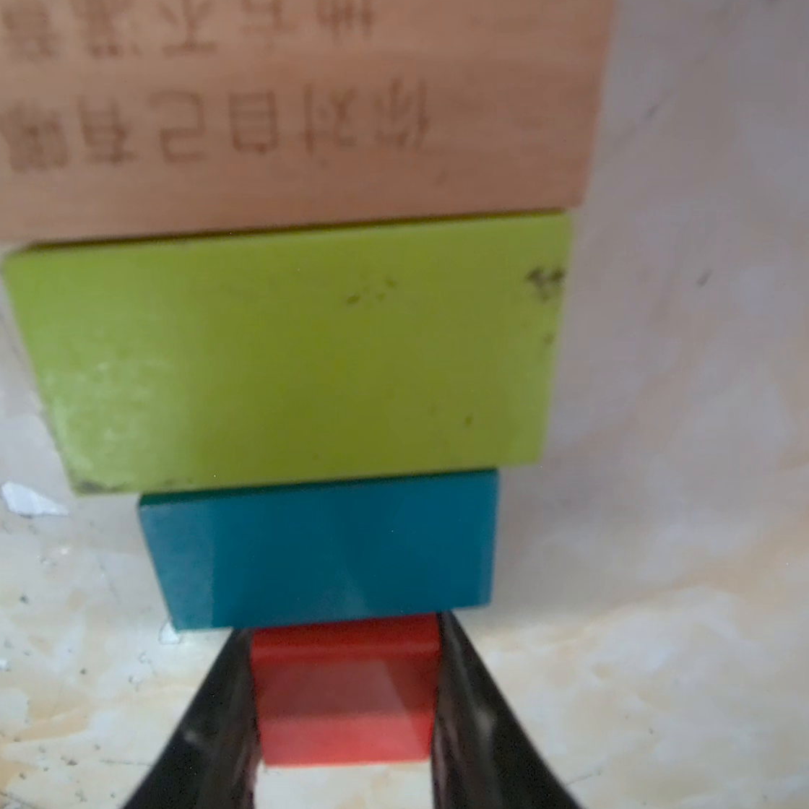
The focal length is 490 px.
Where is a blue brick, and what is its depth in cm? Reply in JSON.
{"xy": [269, 556], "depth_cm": 6.9}
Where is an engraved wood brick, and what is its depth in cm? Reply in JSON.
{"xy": [28, 93], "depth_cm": 4.4}
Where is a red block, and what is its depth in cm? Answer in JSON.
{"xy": [346, 677], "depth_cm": 8.1}
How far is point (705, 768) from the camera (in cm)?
12.0
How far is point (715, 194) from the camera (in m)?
0.06
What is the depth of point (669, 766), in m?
0.12
